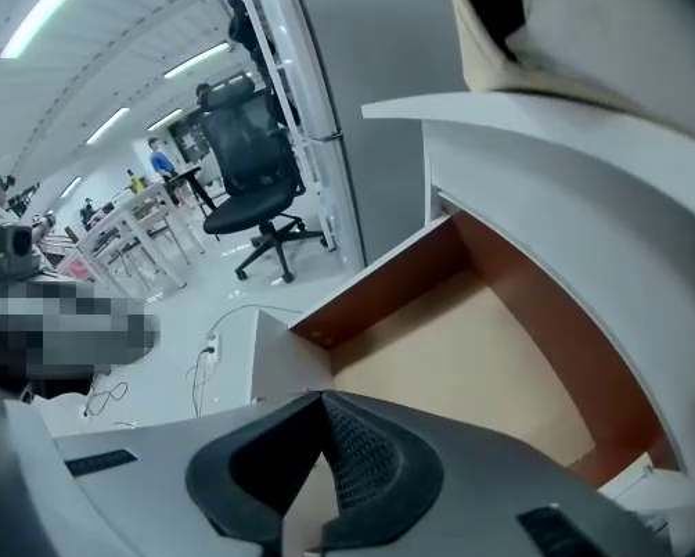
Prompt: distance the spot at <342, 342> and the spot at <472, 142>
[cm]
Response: roughly 32.4cm

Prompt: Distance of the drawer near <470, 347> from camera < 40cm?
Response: yes

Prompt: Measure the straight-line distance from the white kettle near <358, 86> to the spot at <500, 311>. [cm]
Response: no white kettle in this image

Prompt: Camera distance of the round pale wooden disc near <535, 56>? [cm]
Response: not in the image

